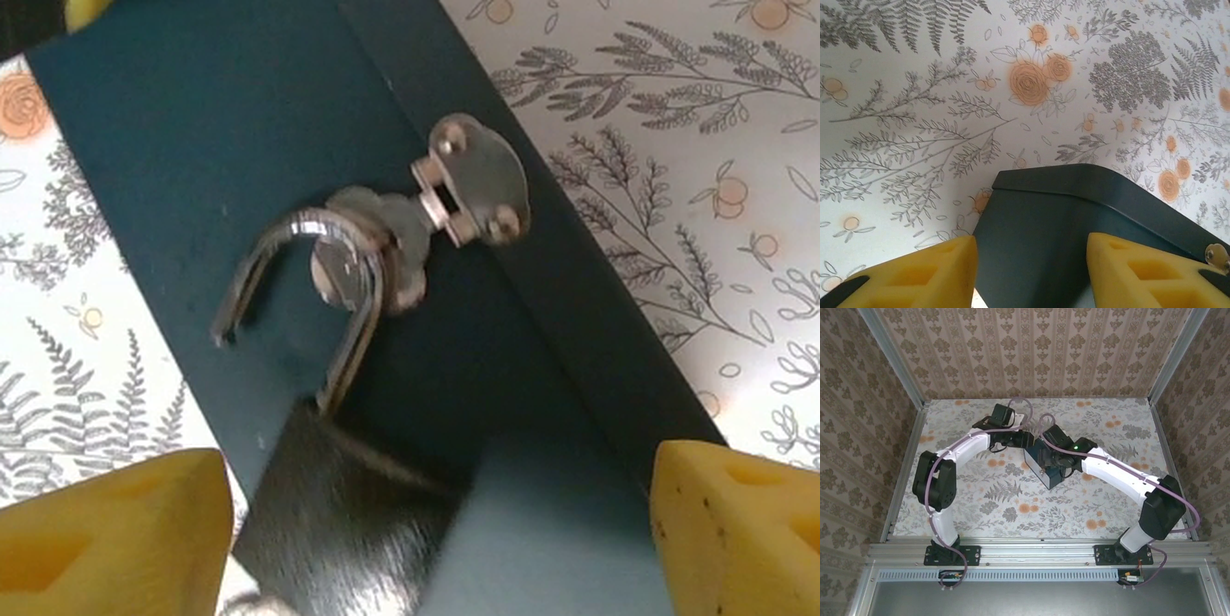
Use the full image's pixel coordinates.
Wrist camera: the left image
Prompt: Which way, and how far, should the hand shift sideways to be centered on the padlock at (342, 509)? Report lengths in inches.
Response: Left: 0.6 inches.

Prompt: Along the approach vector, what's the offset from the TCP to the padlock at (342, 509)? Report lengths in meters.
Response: 0.014 meters.

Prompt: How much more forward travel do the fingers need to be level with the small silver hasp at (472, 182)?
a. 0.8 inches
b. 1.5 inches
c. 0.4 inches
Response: b

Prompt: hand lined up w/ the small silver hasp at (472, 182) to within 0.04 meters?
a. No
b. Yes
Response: b

